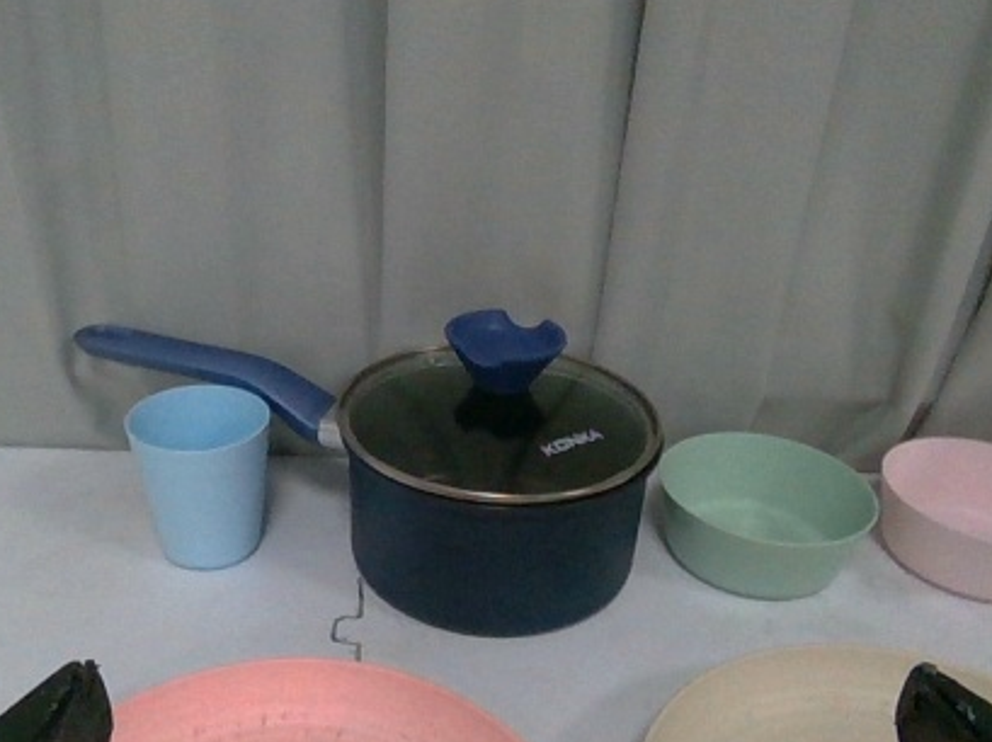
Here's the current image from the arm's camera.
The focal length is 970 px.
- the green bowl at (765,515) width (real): 11.8 centimetres
